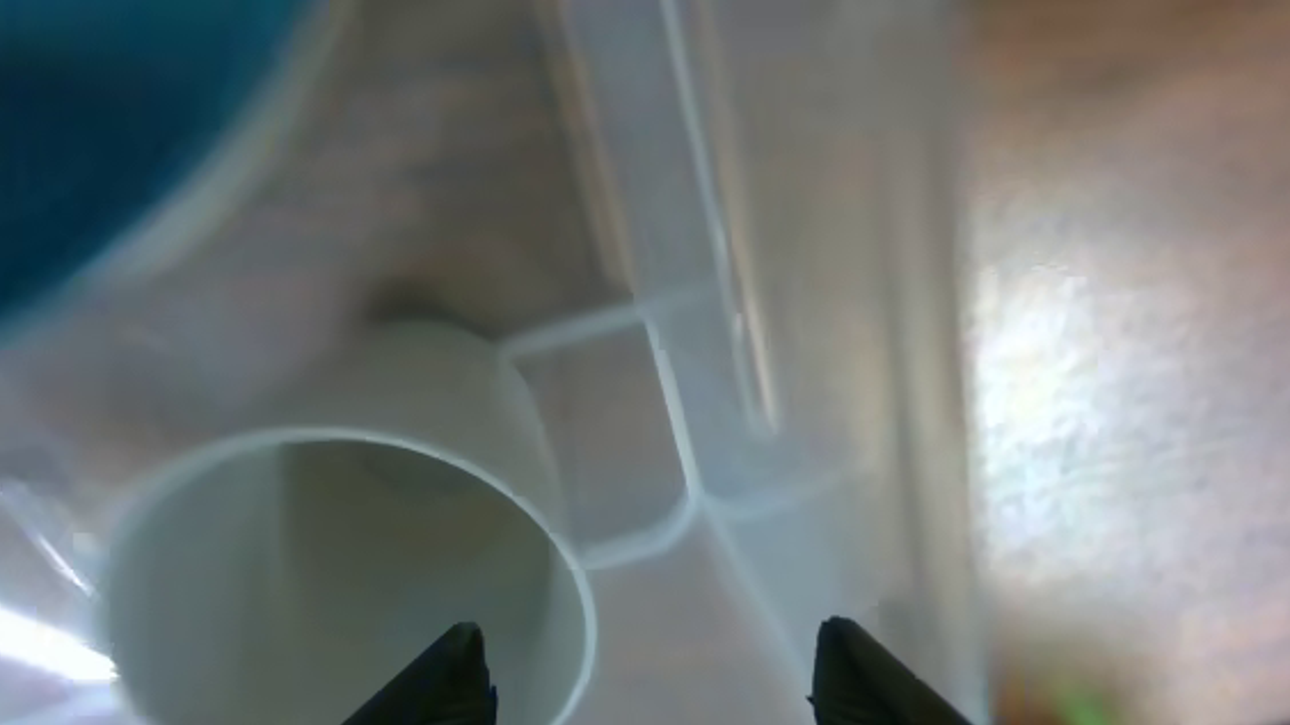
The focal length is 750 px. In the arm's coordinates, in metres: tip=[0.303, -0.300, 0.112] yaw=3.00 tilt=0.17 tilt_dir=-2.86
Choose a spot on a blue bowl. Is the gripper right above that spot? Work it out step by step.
Blue bowl: pixel (92, 76)
Going straight down, the gripper lands at: (591, 355)
Offset right in the image: about -0.096 m
Offset up in the image: about 0.069 m
Image right, in the arm's axes = (cos(yaw), sin(yaw)) = (cos(3.00), sin(3.00)) = (-0.990, 0.141)
Image up, in the arm's axes = (-sin(yaw), cos(yaw)) = (-0.141, -0.990)
Move = offset right * image right + offset up * image up = -0.096 * (-0.990, 0.141) + 0.069 * (-0.141, -0.990) = (0.085, -0.082) m
Goal = tip + move = (0.303, -0.300) + (0.085, -0.082) = (0.388, -0.382) m
Length of the move = sqrt(0.085^2 + (-0.082)^2) = 0.118 m
Lined up (within 0.02 m)? 0.118 >= 0.02, so no
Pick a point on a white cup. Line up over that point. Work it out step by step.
White cup: pixel (362, 476)
Going straight down, the gripper lands at: (591, 355)
Offset right in the image: about -0.062 m
Offset up in the image: about -0.028 m
Image right, in the arm's axes = (cos(yaw), sin(yaw)) = (cos(3.00), sin(3.00)) = (-0.990, 0.141)
Image up, in the arm's axes = (-sin(yaw), cos(yaw)) = (-0.141, -0.990)
Move = offset right * image right + offset up * image up = -0.062 * (-0.990, 0.141) + (-0.028) * (-0.141, -0.990) = (0.065, 0.019) m
Goal = tip + move = (0.303, -0.300) + (0.065, 0.019) = (0.368, -0.281) m
Length of the move = sqrt(0.065^2 + 0.019^2) = 0.068 m
Lined up before the move (within 0.02 m)? 0.068 >= 0.02, so no
